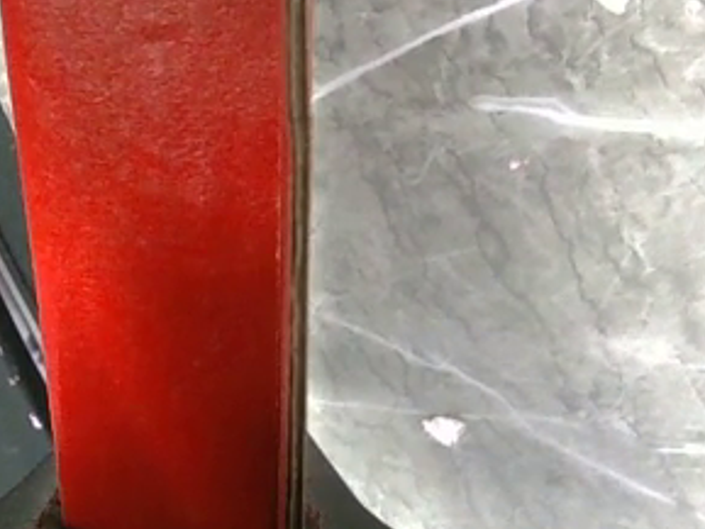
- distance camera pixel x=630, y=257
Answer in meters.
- approximately 0.216 meters
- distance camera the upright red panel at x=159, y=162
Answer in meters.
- approximately 0.085 meters
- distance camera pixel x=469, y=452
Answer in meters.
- approximately 0.242 meters
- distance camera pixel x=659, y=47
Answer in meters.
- approximately 0.199 meters
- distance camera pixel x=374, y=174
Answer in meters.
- approximately 0.217 meters
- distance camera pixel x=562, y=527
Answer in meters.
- approximately 0.247 meters
